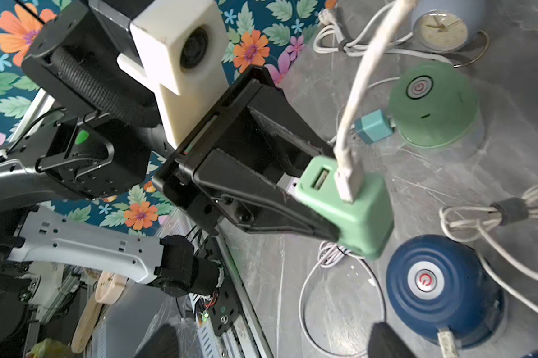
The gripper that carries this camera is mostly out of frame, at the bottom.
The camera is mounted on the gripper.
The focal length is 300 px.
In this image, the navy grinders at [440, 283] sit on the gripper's right.
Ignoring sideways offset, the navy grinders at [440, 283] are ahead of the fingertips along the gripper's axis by twelve centimetres.
